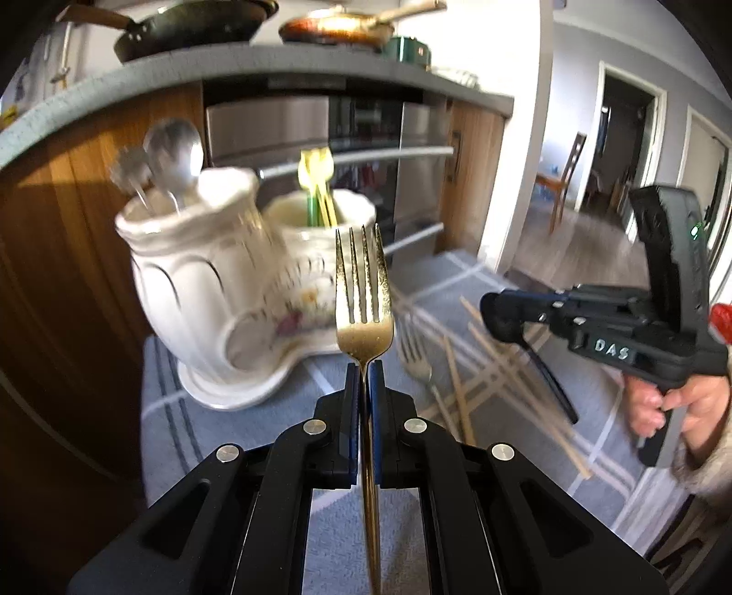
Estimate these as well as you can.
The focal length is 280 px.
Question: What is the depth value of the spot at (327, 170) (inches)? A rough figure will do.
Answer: 8

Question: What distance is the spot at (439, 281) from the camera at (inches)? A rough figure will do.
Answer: 13

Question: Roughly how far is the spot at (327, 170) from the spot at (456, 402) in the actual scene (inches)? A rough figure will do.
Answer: 8

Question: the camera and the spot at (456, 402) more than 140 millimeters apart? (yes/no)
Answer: Yes.

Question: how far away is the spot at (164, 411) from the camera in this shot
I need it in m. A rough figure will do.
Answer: 0.18

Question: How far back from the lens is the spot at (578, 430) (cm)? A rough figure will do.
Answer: 17

